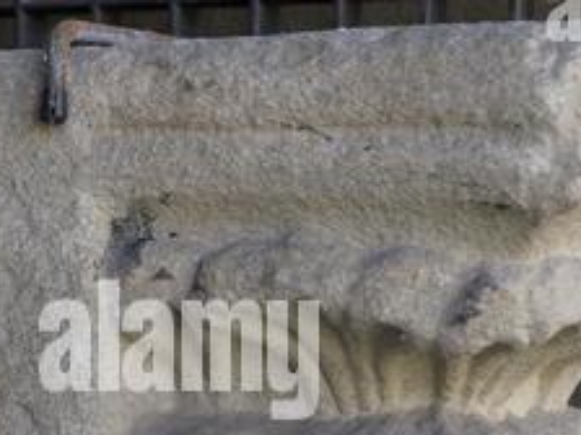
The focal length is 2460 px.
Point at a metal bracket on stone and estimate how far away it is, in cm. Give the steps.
Location: (63, 58)
Endpoints: (42, 102), (123, 27)
Span in the image = √((123 − 42)² + (102 − 27)²) = 110 px
Real span ≈ 5.4 cm
Distance from the camera = focal length × real span ÷ span in the image = 2460 × 5.4 ÷ 110 = 120.8 cm
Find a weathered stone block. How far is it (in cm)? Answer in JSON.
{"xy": [162, 187], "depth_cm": 118.7}
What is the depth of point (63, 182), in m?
1.206
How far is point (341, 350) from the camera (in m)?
1.185
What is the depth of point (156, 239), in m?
1.209
